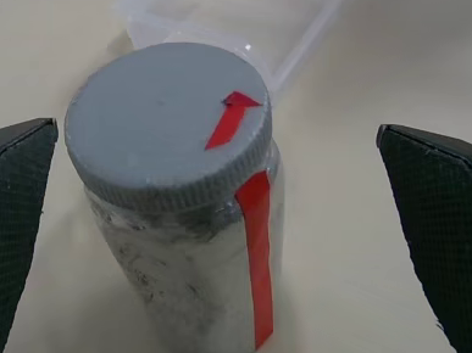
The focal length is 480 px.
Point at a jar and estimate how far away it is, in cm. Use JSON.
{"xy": [167, 129], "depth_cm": 10.4}
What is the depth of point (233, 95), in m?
0.108
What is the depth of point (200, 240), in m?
0.105
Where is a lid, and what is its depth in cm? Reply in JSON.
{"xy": [145, 115], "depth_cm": 10.8}
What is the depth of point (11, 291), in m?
0.075
